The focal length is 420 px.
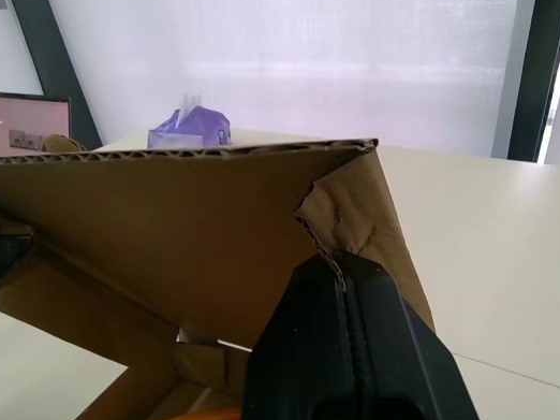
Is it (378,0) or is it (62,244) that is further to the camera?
(378,0)

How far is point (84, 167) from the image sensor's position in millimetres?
102

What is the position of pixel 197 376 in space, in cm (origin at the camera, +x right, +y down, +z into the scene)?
(-5.2, 10.6, 26.8)

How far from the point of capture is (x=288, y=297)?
0.072 m

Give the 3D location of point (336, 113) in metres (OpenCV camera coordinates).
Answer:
(0.115, -0.195, 0.858)

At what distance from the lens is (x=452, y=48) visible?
69.6 cm

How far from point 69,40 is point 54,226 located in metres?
1.184

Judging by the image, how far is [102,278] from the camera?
21.6 cm

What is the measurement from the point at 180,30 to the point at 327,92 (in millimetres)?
366

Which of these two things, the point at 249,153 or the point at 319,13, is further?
the point at 319,13

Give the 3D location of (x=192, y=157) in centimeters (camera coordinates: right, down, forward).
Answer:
(-1.7, -1.0, 8.6)

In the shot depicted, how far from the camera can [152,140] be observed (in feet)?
1.969

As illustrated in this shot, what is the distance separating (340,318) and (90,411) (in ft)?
0.744

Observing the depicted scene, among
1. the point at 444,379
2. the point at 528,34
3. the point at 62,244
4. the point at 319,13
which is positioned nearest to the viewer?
the point at 444,379

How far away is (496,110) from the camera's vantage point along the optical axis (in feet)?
2.317

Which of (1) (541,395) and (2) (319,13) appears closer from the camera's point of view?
(1) (541,395)

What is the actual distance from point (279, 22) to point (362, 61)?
182 mm

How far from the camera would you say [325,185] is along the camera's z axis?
83mm

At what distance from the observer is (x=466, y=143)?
0.759m

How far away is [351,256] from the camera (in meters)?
0.084

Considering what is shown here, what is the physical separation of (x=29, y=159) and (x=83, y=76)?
1.228 m

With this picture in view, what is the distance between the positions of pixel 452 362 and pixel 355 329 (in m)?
0.016

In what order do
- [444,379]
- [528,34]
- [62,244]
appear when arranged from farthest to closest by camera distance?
[528,34]
[62,244]
[444,379]
